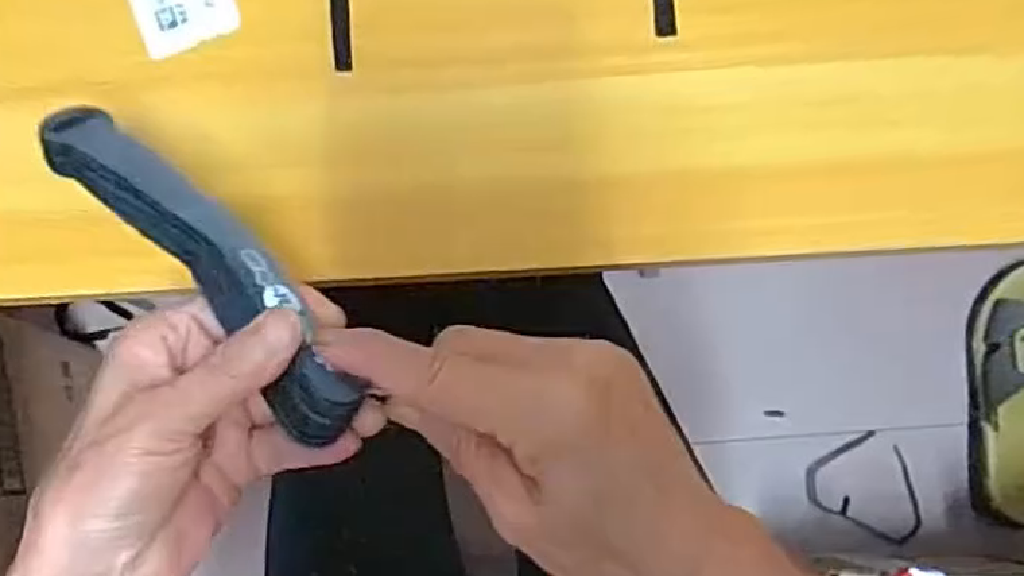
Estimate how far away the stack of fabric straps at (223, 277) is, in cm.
31.9
